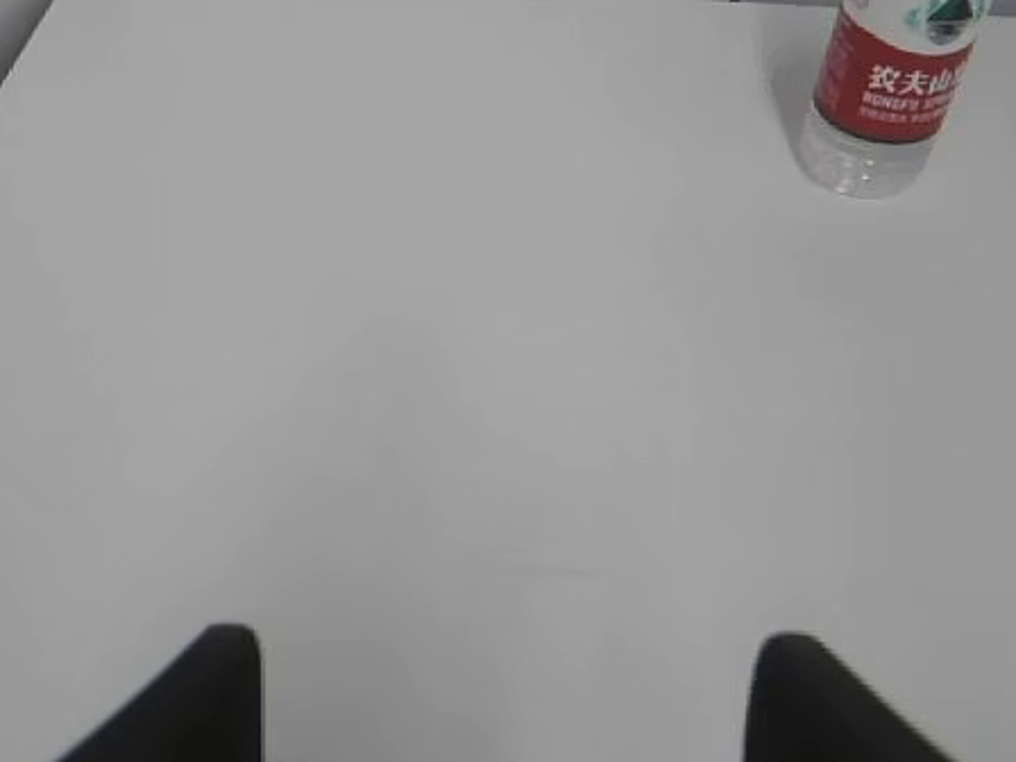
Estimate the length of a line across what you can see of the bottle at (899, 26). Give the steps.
Real span ≈ 6.3 cm
Edges: (839, 8), (971, 49)
Span in the image = √((971 − 839)² + (49 − 8)²) = 138 px
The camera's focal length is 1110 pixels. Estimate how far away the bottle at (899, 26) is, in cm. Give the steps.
Depth = focal length × real span / span in the image = 1110 × 6.3 / 138 = 50.7 cm
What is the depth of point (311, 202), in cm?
55.2
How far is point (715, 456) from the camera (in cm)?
44.7
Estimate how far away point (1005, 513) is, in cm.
43.0
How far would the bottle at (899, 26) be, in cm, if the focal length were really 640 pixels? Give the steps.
Depth = focal length × real span / span in the image = 640 × 6.3 / 138 = 29.2 cm
